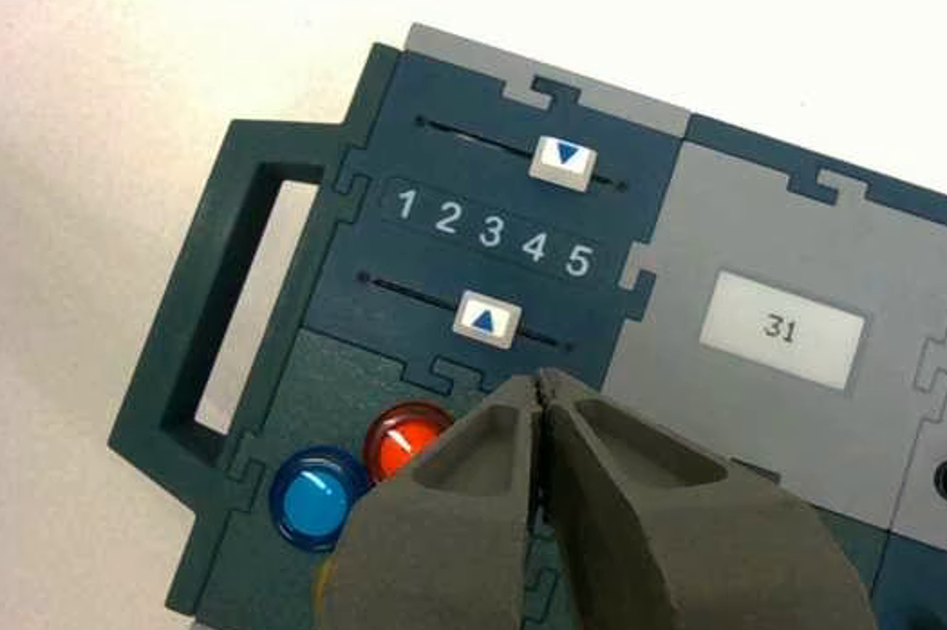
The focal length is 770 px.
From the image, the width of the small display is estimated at 1.0 inches.
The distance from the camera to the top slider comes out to 9.4 inches.
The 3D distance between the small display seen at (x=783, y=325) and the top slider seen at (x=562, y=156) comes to 3.5 inches.
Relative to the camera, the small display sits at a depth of 9.7 inches.
